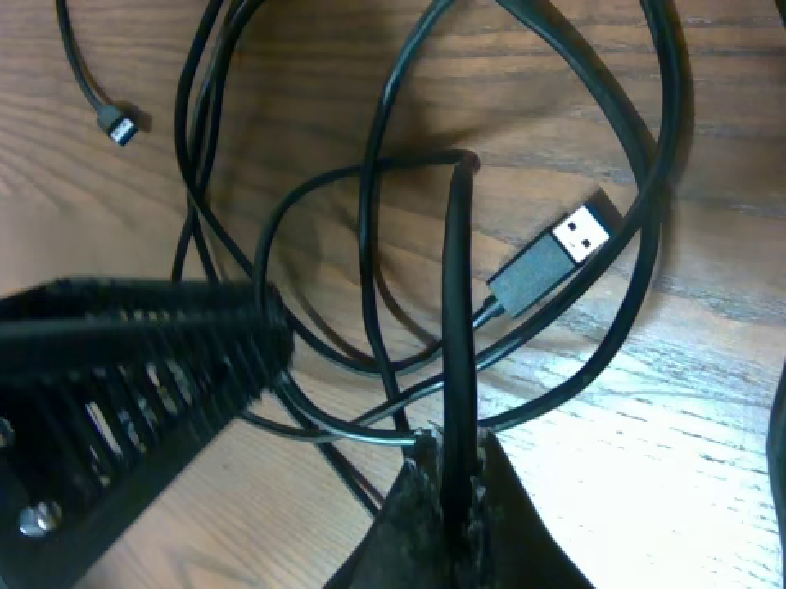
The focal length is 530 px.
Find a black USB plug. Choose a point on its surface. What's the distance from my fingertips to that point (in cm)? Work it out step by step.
Where the fingertips would meet: pixel (446, 487), depth ≈ 9.5 cm
Black USB plug: pixel (559, 251), depth ≈ 15.0 cm
Forward = object depth − fingertip depth = 15.0 − 9.5 = 5.5 cm
Right of the fingertips ≈ 3.2 cm
Down from the fingertips ≈ -4.6 cm
Straight-line distance = √(forward² + right² + down²) = √(5.5² + 3.2² + (-4.6)²) = 7.9 cm
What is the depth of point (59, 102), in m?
0.315
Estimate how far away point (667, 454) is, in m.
0.149
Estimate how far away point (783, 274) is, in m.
0.126
